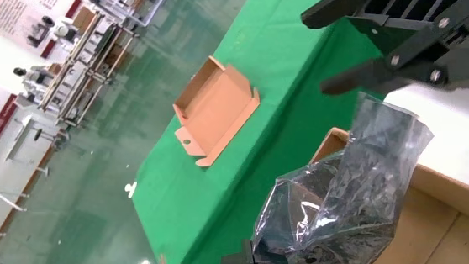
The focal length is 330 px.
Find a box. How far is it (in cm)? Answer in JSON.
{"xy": [218, 102], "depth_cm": 108.1}
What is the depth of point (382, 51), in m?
0.576
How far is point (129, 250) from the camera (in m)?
2.865
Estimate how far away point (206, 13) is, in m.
4.669
